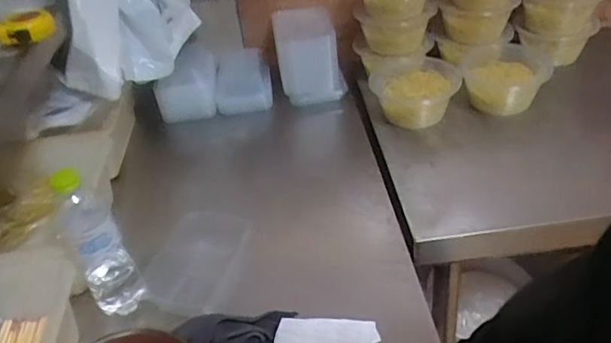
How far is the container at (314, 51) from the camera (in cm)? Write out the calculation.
Opposite edges: (298, 8), (318, 103)
True size ~ 19.7 cm
Size in pixels = sqrt((318 - 298)**2 + (103 - 8)**2) = 97 px
Focal length ~ 530 px
Depth = focal length * true size / size in pixels = 530 * 19.7 / 97 = 107.6 cm
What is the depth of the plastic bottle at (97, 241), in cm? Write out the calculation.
Opposite edges: (61, 168), (130, 314)
True size ~ 20.8 cm
Size in pixels = sqrt((130 - 61)**2 + (314 - 168)**2) = 161 px
Depth = focal length * true size / size in pixels = 530 * 20.8 / 161 = 68.5 cm
